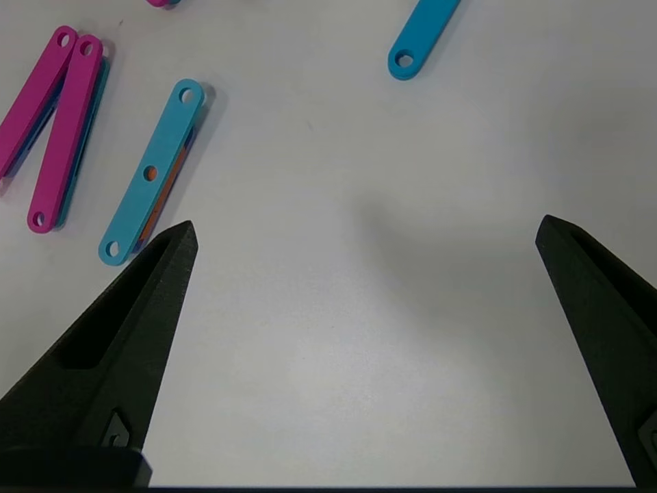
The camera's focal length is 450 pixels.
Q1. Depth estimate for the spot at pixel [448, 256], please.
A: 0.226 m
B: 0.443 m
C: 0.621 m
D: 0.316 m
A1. A

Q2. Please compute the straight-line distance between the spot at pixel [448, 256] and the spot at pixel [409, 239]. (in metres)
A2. 0.021 m

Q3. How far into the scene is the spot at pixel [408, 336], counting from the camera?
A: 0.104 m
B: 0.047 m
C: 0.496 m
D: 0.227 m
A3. D

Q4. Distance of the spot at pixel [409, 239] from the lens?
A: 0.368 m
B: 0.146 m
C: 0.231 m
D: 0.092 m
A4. C

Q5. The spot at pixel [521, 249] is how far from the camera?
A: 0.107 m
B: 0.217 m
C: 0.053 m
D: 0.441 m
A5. B

